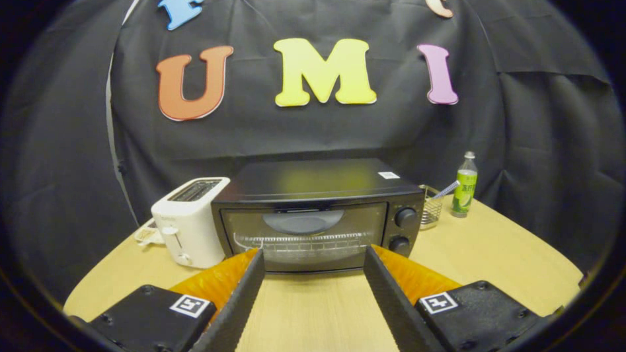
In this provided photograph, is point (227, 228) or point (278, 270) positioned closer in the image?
point (227, 228)

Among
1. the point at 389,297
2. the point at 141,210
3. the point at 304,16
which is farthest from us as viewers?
the point at 141,210

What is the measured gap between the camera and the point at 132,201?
2.218 feet

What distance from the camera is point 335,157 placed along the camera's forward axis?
69.5 cm

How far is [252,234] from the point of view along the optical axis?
0.304 meters

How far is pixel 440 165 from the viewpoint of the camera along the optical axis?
75.0 cm

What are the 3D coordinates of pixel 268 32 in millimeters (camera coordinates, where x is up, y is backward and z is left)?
(597, -608, 162)

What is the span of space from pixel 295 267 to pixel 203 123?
1.911ft

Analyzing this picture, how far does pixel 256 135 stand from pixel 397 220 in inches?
20.70

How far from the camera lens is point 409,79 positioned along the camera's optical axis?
0.661 meters

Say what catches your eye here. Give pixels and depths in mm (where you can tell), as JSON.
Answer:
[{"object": "wooden table", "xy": [500, 250]}, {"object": "small wire basket", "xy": [431, 207]}, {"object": "green-labelled bottle", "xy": [465, 185], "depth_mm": 475}, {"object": "black toaster oven", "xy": [315, 214], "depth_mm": 285}, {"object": "white slot toaster", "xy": [191, 220], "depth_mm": 310}]

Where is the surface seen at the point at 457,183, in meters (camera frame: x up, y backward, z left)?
(-0.023, -0.433, -0.343)

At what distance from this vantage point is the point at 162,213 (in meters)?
0.303

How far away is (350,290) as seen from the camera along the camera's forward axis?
0.317m

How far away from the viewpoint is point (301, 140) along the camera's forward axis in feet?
2.225

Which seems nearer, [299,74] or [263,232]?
[263,232]

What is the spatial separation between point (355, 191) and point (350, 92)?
0.505 m

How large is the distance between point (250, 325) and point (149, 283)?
236mm
